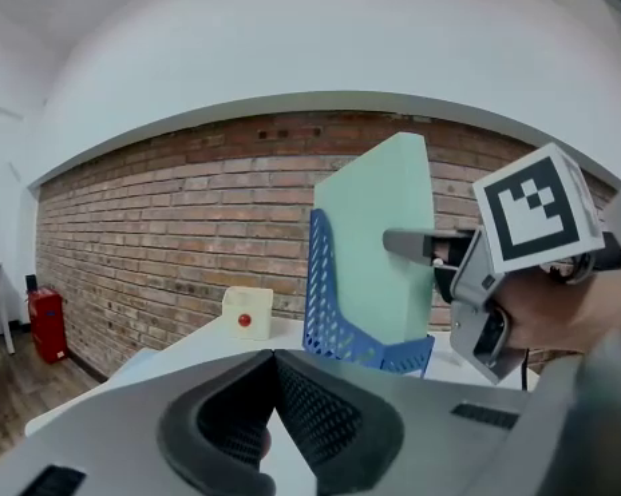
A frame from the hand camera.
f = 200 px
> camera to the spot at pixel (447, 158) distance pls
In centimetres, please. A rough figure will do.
60cm
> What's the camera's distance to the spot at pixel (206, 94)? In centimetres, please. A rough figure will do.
52cm
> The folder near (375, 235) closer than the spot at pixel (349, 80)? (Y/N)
Y
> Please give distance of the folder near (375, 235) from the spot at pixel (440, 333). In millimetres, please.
522mm
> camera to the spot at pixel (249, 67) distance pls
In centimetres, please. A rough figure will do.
51cm
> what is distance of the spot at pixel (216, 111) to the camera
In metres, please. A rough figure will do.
0.56m
